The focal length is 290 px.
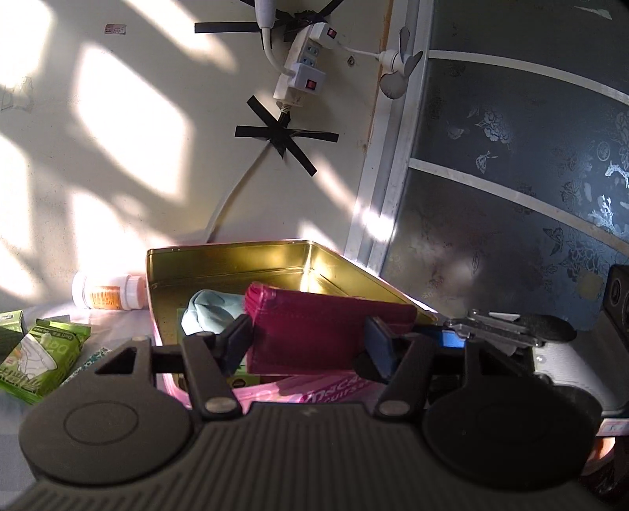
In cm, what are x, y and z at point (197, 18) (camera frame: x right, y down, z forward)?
(-15.9, -34.1, 30.1)

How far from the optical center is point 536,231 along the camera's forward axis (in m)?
0.432

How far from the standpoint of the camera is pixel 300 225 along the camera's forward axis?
0.605 metres

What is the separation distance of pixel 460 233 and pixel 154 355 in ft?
2.007

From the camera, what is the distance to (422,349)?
91 millimetres

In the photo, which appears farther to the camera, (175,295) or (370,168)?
(370,168)

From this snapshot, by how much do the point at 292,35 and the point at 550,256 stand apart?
0.609 m

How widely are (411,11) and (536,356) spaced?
0.752 meters

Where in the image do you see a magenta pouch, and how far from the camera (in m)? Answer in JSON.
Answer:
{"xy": [326, 334], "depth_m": 0.140}

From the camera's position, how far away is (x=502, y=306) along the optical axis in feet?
1.656

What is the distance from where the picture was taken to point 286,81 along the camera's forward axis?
16.29 inches

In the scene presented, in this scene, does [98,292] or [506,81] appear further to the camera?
[506,81]

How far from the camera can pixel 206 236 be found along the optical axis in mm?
467

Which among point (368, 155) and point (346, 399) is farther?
point (368, 155)

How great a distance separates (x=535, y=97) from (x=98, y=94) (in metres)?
0.727

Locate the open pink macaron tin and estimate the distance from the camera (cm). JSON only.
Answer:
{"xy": [236, 258], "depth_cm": 48.7}

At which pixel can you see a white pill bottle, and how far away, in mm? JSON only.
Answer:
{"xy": [106, 293], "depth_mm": 322}

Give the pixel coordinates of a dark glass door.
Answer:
(511, 197)

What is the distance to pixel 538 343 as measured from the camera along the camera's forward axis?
5.31 inches

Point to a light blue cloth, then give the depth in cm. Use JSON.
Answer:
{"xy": [208, 311], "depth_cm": 26.8}

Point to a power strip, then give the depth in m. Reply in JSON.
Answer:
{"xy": [299, 67], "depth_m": 0.376}

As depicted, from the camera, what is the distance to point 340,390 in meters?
0.251

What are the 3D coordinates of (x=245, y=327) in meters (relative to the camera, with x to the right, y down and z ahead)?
(-0.029, 0.035, 0.133)
